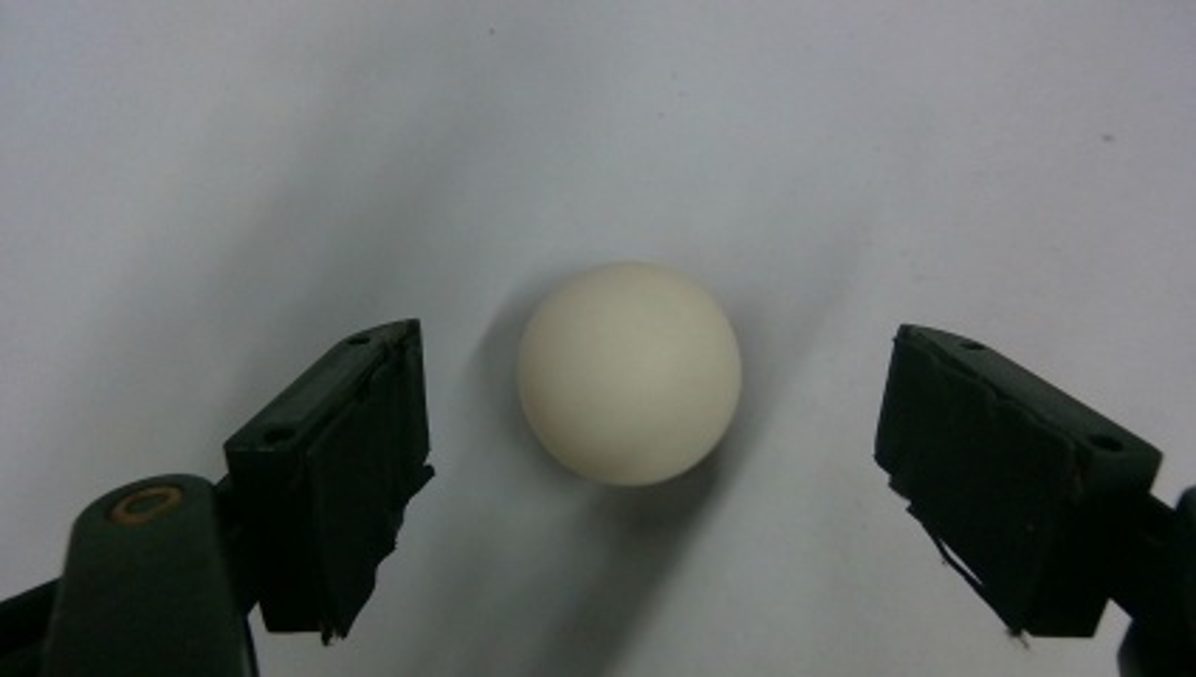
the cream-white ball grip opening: 3.7 cm.
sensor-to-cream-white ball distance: 9.2 cm.
